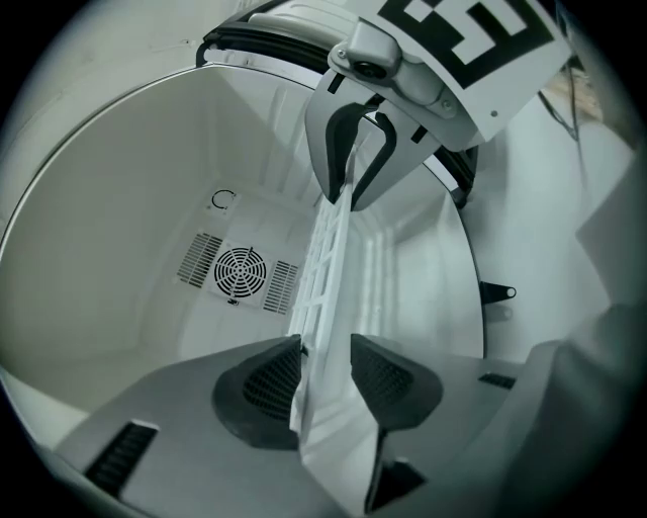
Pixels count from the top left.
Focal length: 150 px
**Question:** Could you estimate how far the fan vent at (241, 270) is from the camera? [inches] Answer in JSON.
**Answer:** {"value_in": 8.9}

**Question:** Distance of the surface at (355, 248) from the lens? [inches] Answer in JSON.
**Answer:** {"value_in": 14.0}

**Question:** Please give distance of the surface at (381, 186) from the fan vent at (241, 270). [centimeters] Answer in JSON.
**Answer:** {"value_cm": 22.7}

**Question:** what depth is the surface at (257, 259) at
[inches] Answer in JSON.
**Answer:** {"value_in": 9.7}

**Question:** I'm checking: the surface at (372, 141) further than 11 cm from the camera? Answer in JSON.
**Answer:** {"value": true}

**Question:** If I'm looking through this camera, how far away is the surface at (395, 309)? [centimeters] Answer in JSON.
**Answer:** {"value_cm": 23.8}

